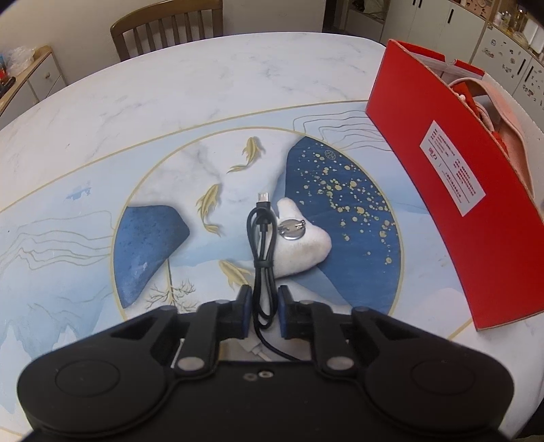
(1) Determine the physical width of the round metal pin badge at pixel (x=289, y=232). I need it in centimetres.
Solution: 1.8 centimetres
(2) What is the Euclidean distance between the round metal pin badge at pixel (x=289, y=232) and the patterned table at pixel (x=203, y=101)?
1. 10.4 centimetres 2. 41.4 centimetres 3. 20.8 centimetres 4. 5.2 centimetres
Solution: 3.
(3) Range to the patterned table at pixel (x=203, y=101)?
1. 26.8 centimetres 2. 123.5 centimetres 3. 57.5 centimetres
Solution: 1.
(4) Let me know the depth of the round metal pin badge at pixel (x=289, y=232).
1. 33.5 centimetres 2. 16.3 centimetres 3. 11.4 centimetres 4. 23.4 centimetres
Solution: 2.
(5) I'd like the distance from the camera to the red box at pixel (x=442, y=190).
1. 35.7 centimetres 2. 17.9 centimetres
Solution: 2.
